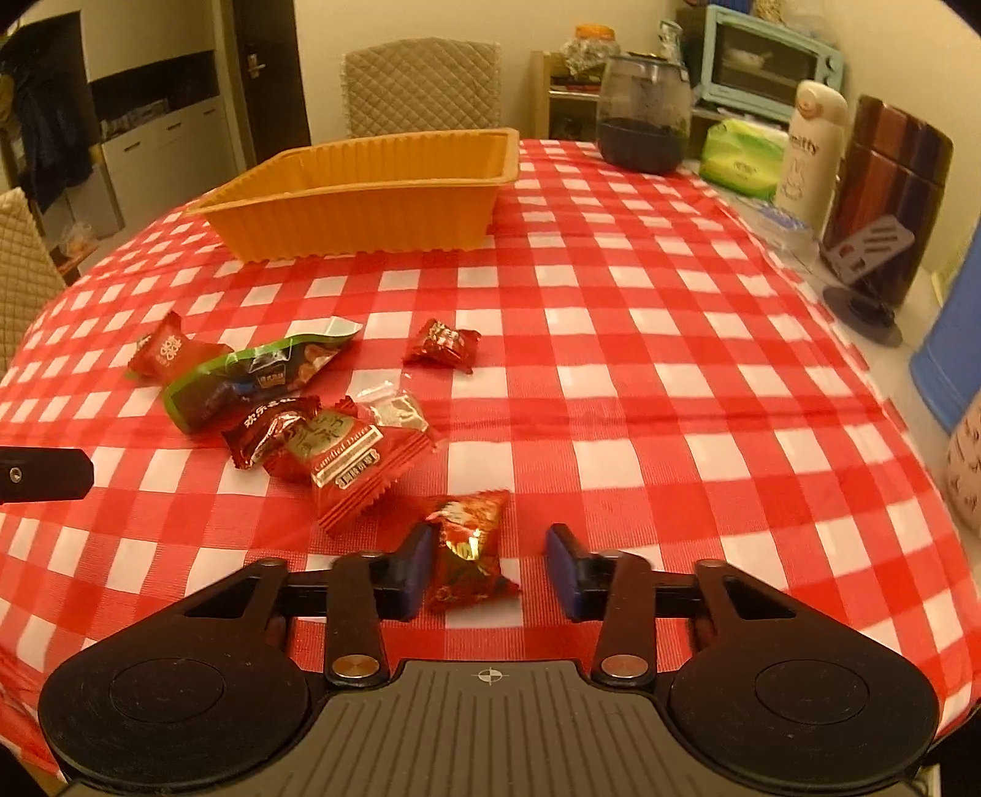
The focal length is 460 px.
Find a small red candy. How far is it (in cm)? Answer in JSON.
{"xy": [444, 343], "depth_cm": 23.2}
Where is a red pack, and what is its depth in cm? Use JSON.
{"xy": [165, 352], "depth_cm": 22.4}
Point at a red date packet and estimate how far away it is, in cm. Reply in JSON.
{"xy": [346, 466], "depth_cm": 15.9}
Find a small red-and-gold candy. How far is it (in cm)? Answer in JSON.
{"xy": [469, 552], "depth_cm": 14.6}
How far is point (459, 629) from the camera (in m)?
0.15
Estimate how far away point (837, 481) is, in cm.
18.3
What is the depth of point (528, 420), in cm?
21.4
